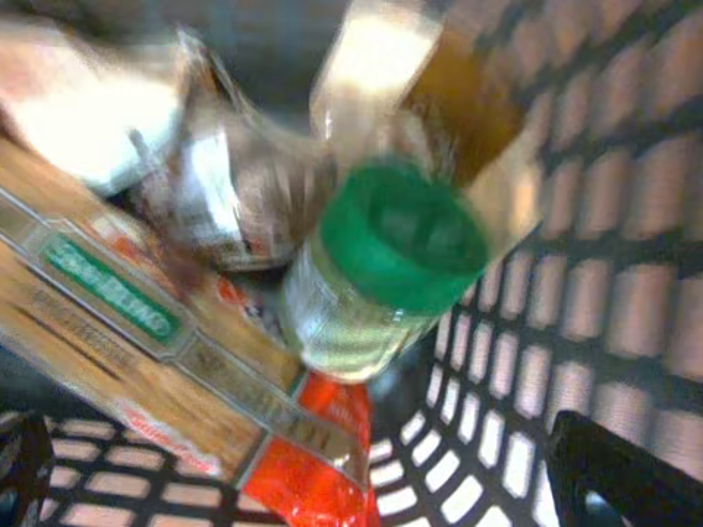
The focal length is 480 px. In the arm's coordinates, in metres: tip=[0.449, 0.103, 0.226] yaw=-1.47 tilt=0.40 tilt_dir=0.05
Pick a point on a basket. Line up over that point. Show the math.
Basket: pixel (612, 327)
Spot straight below the gripper: (300, 332)
Offset right in the image ≈ 0.096 m
Offset up in the image ≈ 0.014 m
Image right, in the arm's axes = (cos(yaw), sin(yaw)) = (cos(-1.47), sin(-1.47)) = (0.101, -0.995)
Image up, in the arm's axes = (-sin(yaw), cos(yaw)) = (0.995, 0.101)
Move = offset right × image right + offset up × image up = 0.096 × (0.101, -0.995) + 0.014 × (0.995, 0.101) = (0.024, -0.094) m
Goal = tip + move = (0.449, 0.103) + (0.024, -0.094) = (0.473, 0.009) m
Distance to move = √(0.024² + (-0.094)²) = 0.097 m
Already lined up (within 0.02 m)? 0.097 ≥ 0.02, so no
